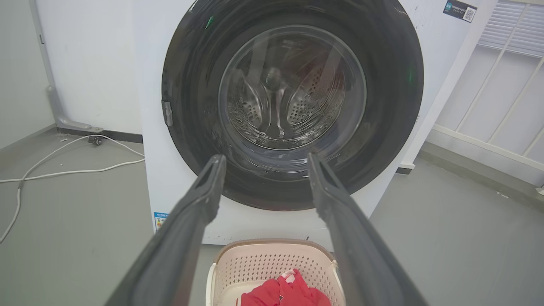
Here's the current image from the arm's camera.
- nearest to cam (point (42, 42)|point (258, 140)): point (258, 140)
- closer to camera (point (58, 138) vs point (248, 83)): point (248, 83)
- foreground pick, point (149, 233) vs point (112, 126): point (149, 233)
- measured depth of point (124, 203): 746 mm
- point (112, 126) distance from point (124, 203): 510 mm
